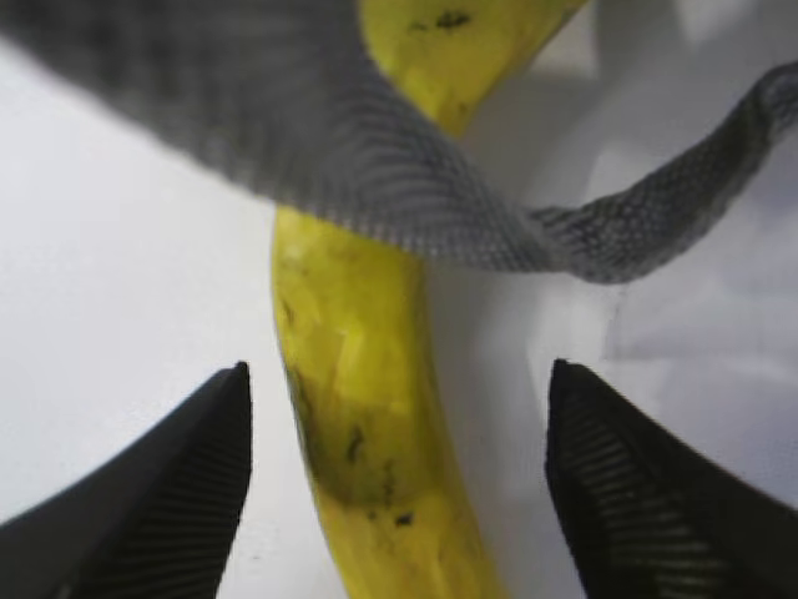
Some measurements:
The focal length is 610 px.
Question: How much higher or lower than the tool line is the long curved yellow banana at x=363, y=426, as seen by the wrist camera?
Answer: down by 0.003 m

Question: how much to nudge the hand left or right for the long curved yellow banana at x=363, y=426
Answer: left by 0.006 m

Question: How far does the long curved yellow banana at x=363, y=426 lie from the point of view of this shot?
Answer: 0.120 m

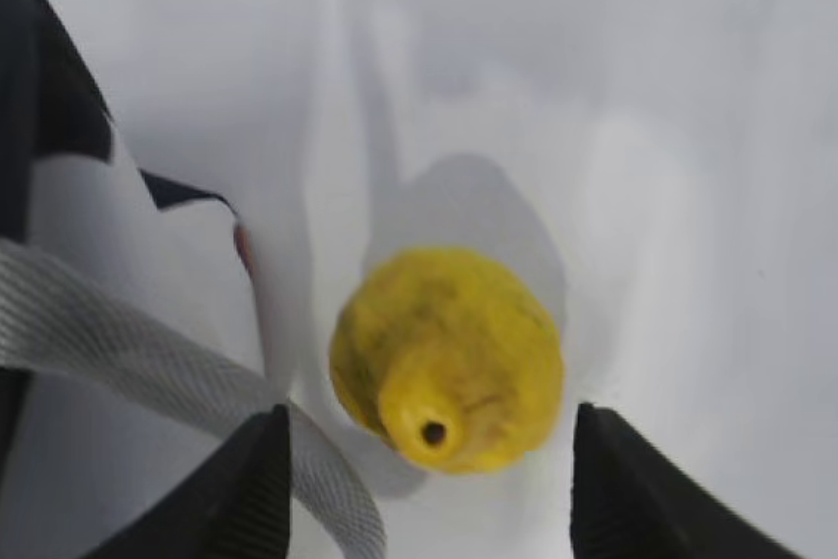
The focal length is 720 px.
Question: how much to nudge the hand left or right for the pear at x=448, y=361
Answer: right by 0.007 m

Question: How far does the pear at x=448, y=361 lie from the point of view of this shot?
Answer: 0.187 m

